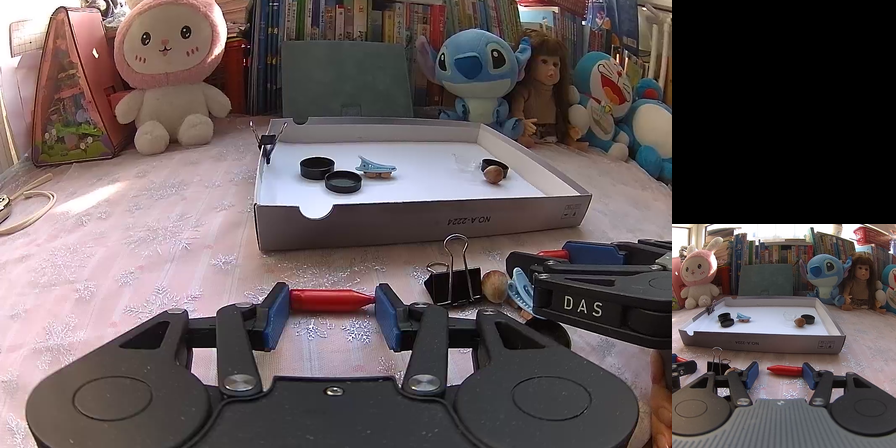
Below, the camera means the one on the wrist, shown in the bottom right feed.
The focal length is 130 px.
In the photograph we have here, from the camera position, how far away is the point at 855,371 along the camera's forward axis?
0.167m

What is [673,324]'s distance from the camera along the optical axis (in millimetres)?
277

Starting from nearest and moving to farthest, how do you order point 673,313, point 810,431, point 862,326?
point 810,431, point 862,326, point 673,313

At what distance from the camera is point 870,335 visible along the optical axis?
0.258 m

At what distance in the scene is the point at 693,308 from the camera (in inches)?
15.63

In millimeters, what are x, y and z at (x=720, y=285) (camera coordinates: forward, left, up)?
(498, 284, 228)

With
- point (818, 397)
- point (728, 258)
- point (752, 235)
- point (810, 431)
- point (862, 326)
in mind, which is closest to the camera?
point (810, 431)

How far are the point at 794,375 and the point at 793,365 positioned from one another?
0.022 meters

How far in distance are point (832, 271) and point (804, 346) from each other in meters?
0.308

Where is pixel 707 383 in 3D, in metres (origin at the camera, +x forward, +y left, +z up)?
(0.076, 0.055, -0.034)

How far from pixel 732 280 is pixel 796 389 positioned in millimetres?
540

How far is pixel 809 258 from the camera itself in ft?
1.485

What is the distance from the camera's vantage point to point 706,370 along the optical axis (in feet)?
0.519

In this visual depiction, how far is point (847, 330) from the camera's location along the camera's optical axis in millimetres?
274

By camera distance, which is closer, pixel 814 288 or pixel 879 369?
pixel 879 369

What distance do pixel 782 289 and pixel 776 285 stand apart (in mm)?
29

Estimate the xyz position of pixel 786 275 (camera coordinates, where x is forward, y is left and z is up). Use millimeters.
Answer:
(463, -10, 236)

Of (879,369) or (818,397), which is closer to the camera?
(818,397)

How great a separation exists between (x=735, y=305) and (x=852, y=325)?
0.350 meters

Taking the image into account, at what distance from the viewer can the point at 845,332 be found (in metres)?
0.265

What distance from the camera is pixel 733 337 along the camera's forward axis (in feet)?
0.609

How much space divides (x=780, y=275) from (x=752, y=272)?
11.4 cm

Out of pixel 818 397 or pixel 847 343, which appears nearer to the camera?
pixel 818 397
